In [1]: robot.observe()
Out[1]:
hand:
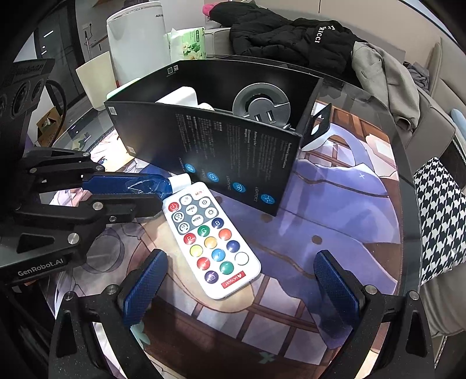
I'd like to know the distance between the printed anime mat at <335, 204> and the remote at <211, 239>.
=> Approx. 10.6 centimetres.
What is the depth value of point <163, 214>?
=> Approx. 13.3 centimetres.
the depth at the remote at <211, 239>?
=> Approx. 11.7 centimetres.
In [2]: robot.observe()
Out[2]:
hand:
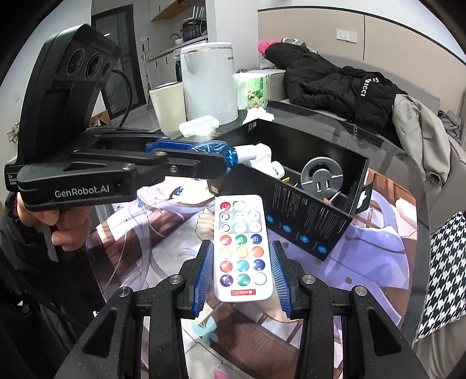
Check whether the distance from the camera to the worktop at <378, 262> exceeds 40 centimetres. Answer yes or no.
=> No.
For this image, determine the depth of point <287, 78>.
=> Approx. 79.2 centimetres.
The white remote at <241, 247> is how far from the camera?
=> Approx. 12.4 centimetres.
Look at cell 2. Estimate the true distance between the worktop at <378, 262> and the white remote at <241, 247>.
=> Approx. 17.2 centimetres.
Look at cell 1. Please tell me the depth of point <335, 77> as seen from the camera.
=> Approx. 51.5 centimetres.
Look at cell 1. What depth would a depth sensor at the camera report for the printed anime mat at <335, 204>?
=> Approx. 13.9 centimetres.
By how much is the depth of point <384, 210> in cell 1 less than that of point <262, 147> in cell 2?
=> 10.9 centimetres.
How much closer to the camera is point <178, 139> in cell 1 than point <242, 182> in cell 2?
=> 7.4 centimetres.
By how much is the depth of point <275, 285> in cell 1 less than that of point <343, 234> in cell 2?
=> 8.4 centimetres.
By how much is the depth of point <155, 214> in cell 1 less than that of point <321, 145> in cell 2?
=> 9.4 centimetres.
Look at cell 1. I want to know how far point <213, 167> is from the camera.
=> Approx. 11.9 centimetres.
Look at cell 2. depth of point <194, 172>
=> Approx. 11.3 centimetres.
